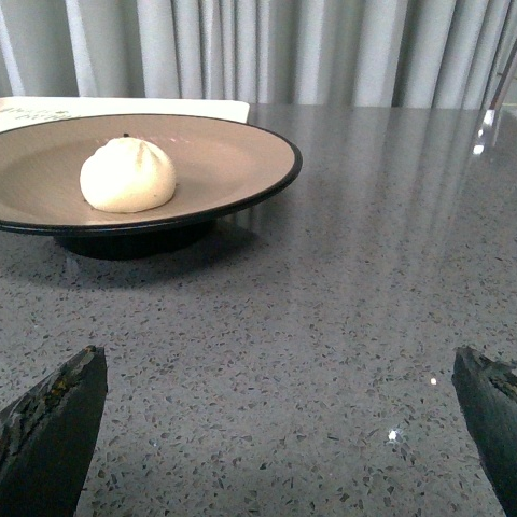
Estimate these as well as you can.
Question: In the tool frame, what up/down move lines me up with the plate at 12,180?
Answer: Down 2.2 centimetres

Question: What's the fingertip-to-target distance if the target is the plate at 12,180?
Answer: Approximately 24.5 centimetres

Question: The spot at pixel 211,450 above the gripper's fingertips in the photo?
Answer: No

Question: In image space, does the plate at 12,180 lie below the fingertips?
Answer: No

